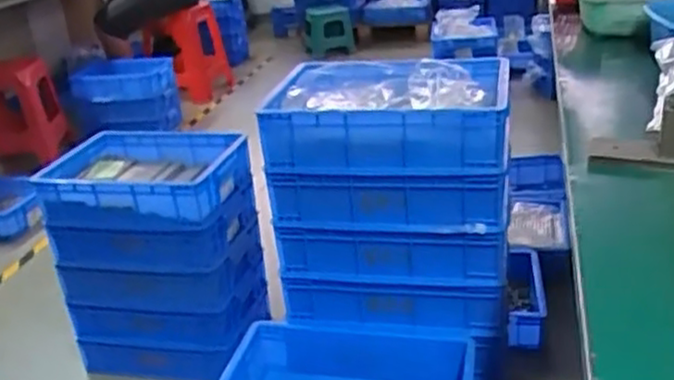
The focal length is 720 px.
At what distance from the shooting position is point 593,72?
128.5cm

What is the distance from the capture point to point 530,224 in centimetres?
194.5

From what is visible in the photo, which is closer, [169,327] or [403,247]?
[403,247]

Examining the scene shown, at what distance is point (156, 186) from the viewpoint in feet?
4.756

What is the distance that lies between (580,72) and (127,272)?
1003mm

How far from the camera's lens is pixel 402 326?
4.145ft

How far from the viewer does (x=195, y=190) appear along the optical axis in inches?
56.40

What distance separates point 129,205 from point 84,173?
9.17 inches

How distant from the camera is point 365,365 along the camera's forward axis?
4.233 ft

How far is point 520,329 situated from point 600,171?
35.71 inches

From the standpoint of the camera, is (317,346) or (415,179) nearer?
(415,179)

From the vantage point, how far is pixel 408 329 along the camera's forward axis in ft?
4.135

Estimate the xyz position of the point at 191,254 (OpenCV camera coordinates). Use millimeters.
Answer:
(-308, 136, 1517)

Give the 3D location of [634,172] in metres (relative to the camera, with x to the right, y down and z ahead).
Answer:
(0.325, -0.019, 0.785)

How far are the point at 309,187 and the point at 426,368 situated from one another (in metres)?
0.382

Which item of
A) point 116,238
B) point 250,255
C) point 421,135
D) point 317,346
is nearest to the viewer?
point 421,135

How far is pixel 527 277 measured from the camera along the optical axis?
1855 millimetres

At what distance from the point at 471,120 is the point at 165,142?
87.8cm

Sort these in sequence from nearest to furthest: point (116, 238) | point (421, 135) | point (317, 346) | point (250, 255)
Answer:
point (421, 135) < point (317, 346) < point (116, 238) < point (250, 255)

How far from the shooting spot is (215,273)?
1539mm

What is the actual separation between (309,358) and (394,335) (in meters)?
0.164

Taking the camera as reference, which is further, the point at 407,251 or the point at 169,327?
the point at 169,327

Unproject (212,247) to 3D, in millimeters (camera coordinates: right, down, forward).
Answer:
(-262, 122, 1510)
